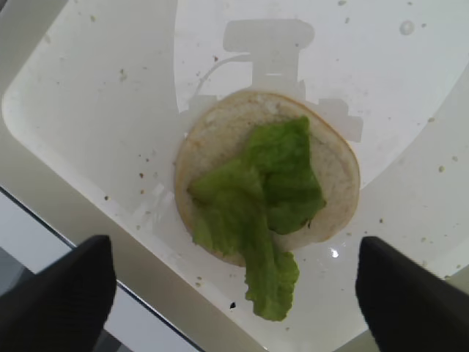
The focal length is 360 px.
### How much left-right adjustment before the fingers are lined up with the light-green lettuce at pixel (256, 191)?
Right by 0.3 in

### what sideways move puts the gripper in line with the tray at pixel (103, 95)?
Left by 2.6 in

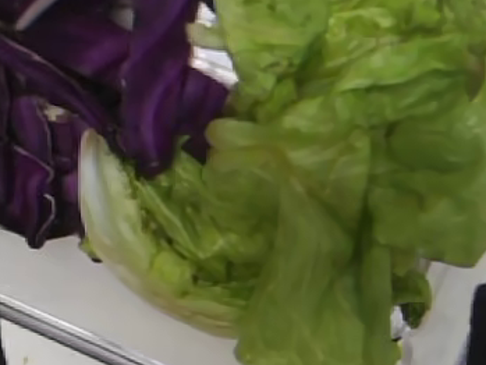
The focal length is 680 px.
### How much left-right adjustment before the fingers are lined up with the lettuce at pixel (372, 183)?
Right by 1.3 in

